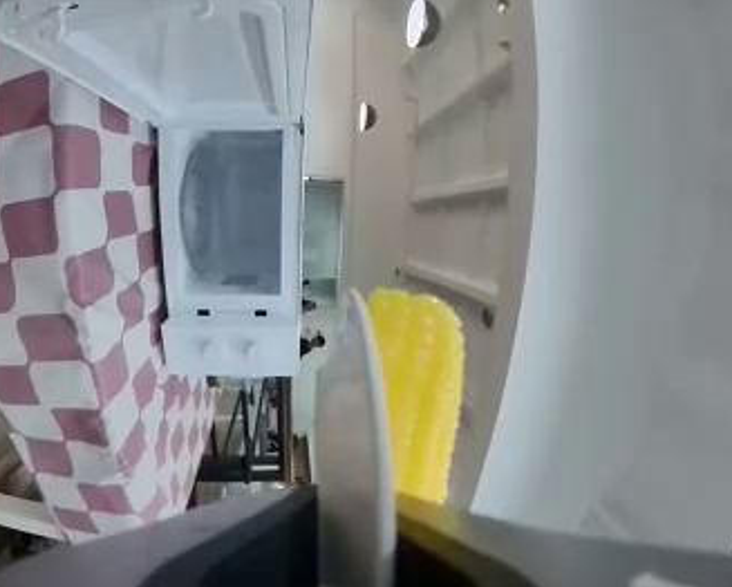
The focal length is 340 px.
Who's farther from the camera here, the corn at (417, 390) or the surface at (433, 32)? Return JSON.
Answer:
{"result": "surface at (433, 32)"}
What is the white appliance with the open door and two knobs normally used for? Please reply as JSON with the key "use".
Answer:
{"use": "heating food"}
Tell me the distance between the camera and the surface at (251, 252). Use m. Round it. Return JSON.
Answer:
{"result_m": 0.6}
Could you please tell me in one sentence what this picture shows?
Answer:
It is a sideways view of a room where a gripper is near a yellow corn cob, with an open white microwave beside a red-and-white checked cloth.
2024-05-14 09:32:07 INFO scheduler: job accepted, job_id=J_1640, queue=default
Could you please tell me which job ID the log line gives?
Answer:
The job ID is J_1640.
